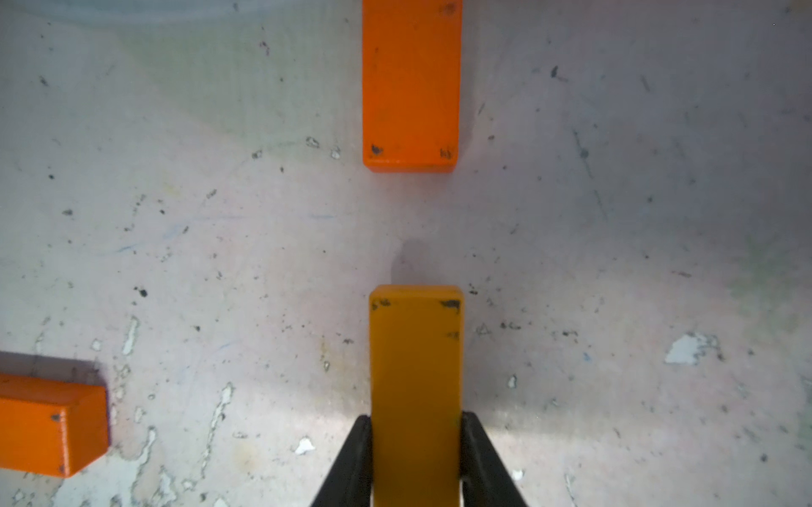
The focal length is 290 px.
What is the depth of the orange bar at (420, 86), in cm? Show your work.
Real span: about 2.8 cm
Edge pixels: (363, 86), (459, 86)
Apparent span = 459 - 363 = 96 px
Depth = focal length * real span / apparent span = 290 * 2.8 / 96 = 8.5 cm
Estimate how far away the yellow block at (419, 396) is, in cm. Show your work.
Real span: about 2.5 cm
Edge pixels: (371, 396), (460, 396)
Apparent span = 460 - 371 = 89 px
Depth = focal length * real span / apparent span = 290 * 2.5 / 89 = 8.1 cm
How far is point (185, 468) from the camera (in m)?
0.12
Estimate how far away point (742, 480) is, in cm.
10.3
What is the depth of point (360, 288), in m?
0.11
